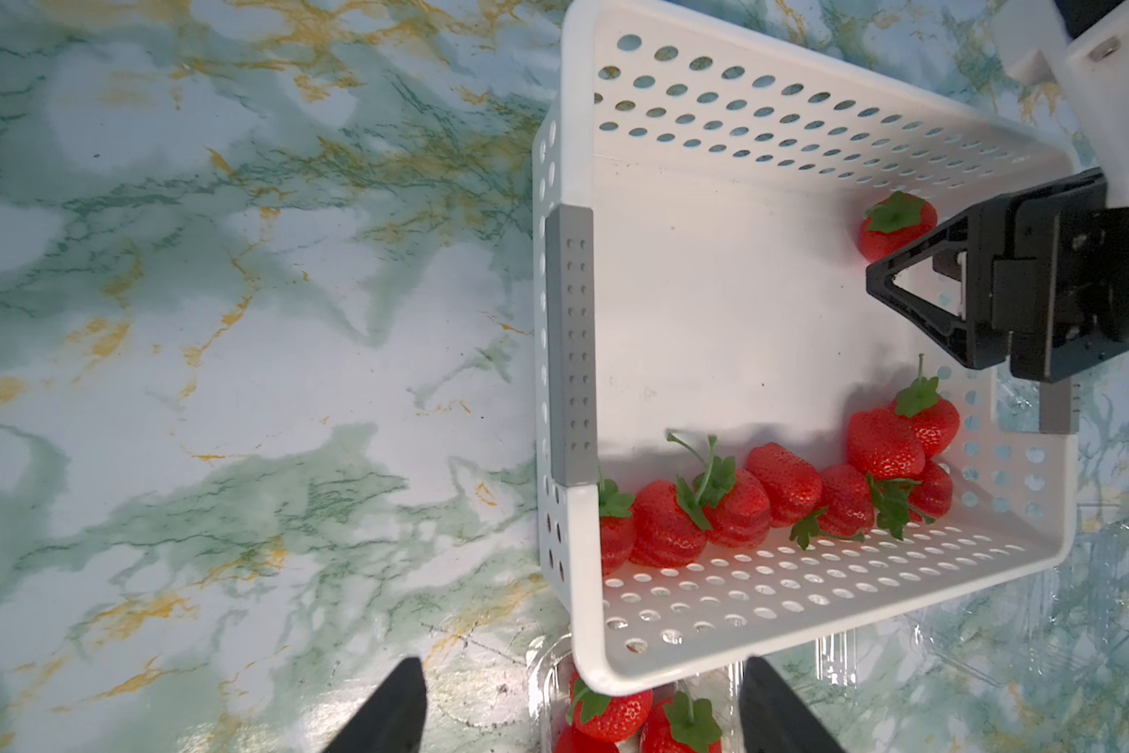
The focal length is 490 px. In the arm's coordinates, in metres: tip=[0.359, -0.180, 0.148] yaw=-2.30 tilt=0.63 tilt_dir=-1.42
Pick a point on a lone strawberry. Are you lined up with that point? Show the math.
Lone strawberry: pixel (899, 225)
Where the gripper would land, going straight down: (446, 533)
Gap right in the image ≈ 0.249 m
Gap up in the image ≈ 0.149 m
Image right, in the arm's axes = (cos(yaw), sin(yaw)) = (cos(-2.30), sin(-2.30)) = (-0.666, -0.746)
Image up, in the arm's axes = (-sin(yaw), cos(yaw)) = (0.746, -0.666)
Move = gap right × image right + gap up × image up = 0.249 × (-0.666, -0.746) + 0.149 × (0.746, -0.666) = (-0.055, -0.285) m
Goal = tip + move = (0.359, -0.180) + (-0.055, -0.285) = (0.304, -0.465) m
Length of the move = √((-0.055)² + (-0.285)²) = 0.290 m
Lined up (within 0.02 m)? 0.290 ≥ 0.02, so no
